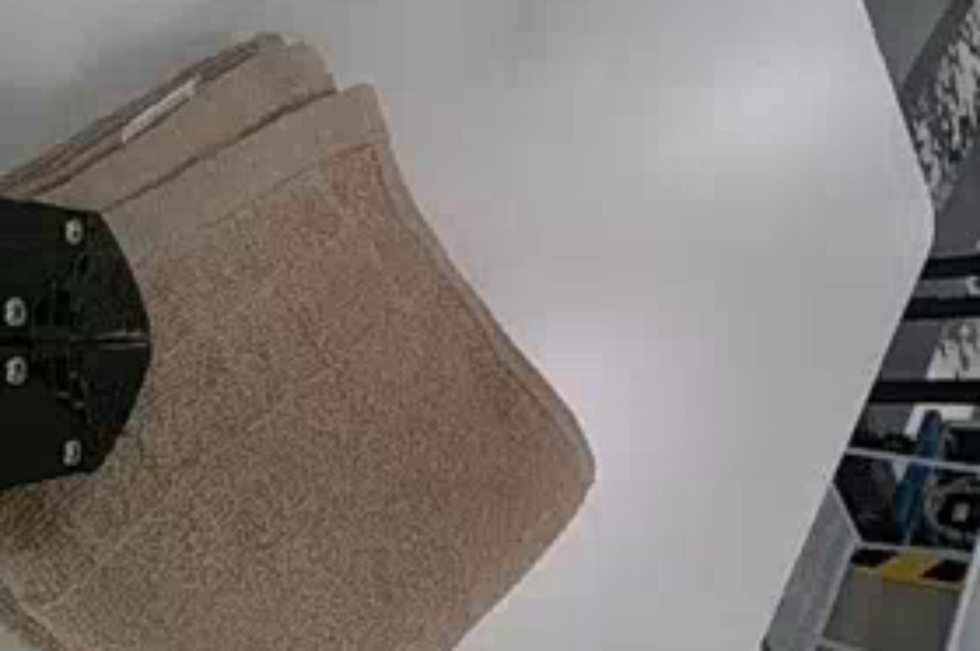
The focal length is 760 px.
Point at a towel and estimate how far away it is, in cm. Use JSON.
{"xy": [334, 428], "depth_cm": 22.9}
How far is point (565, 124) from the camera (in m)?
0.350
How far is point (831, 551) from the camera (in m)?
2.007
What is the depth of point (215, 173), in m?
0.215
